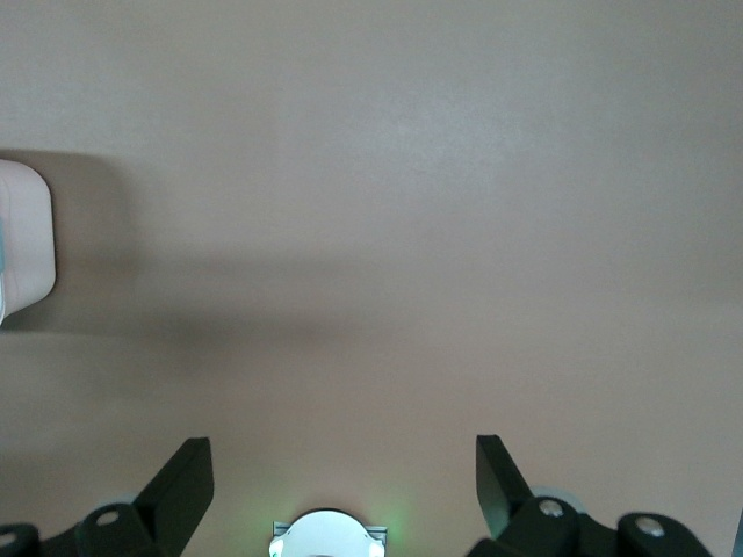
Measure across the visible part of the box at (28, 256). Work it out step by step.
True size ~ 18.0 cm
Edges: (28, 167), (28, 305)
Apparent size = 305 - 167 = 138 px
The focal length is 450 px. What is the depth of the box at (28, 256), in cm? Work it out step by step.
Depth = focal length * true size / apparent size = 450 * 18.0 / 138 = 58.7 cm
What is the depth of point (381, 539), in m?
0.738
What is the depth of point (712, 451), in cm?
70.6
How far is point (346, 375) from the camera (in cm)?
67.8
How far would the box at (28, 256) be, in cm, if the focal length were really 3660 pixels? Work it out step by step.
Depth = focal length * true size / apparent size = 3660 * 18.0 / 138 = 477.4 cm
